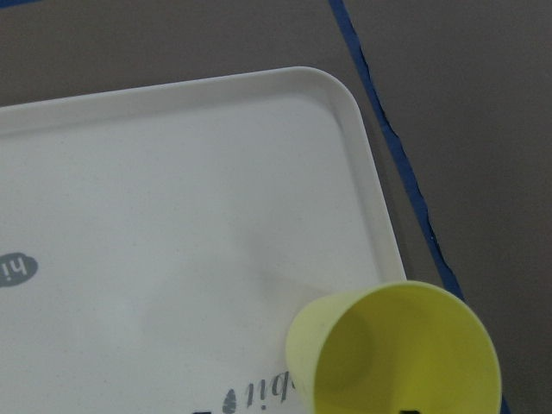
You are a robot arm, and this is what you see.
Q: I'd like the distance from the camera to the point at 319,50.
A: About 25.8 cm
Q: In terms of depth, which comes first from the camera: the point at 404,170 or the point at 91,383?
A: The point at 91,383
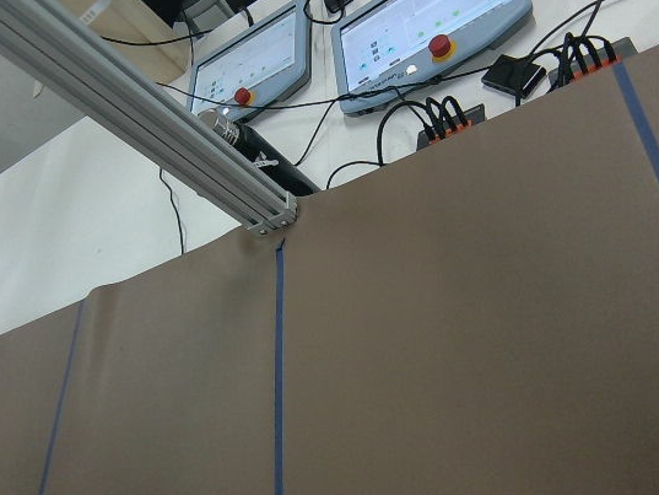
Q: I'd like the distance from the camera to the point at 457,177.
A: About 58.3 cm
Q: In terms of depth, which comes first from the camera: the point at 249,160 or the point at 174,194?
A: The point at 249,160
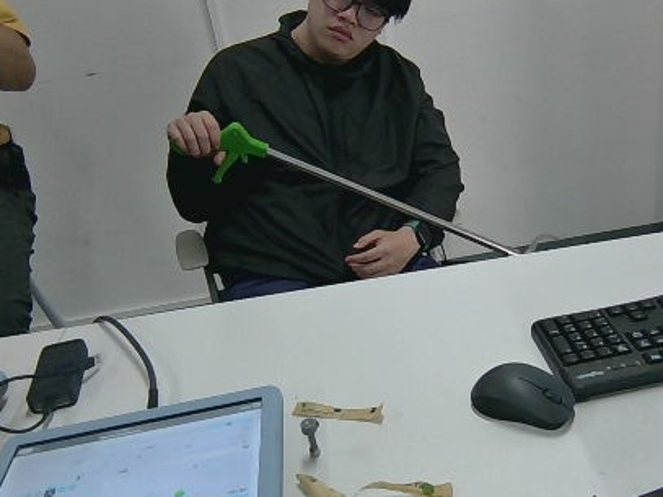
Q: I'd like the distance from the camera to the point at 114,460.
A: About 76.1 cm
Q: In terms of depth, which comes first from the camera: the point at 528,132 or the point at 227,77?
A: The point at 227,77
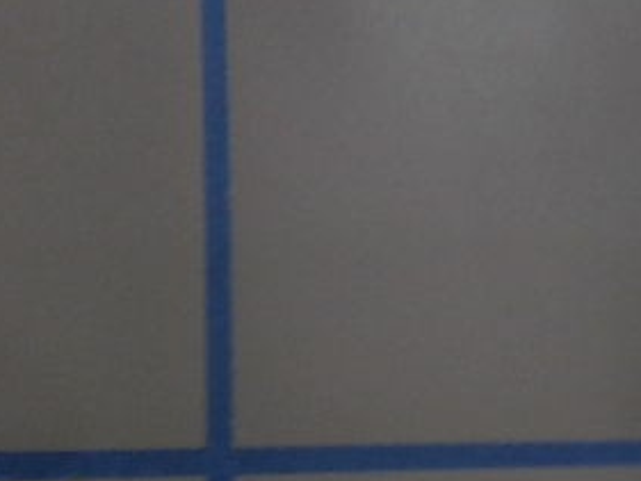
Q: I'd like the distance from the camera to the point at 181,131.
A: About 41.3 cm
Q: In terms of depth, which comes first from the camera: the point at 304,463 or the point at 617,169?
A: The point at 304,463
